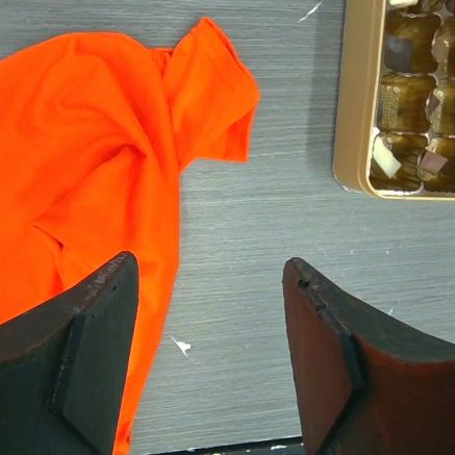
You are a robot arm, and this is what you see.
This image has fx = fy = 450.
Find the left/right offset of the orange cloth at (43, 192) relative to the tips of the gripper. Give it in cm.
Left by 12.4cm

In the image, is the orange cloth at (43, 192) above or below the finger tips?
Above

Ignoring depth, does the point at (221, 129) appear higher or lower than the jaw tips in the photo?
Higher

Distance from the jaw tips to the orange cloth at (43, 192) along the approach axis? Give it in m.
0.138m

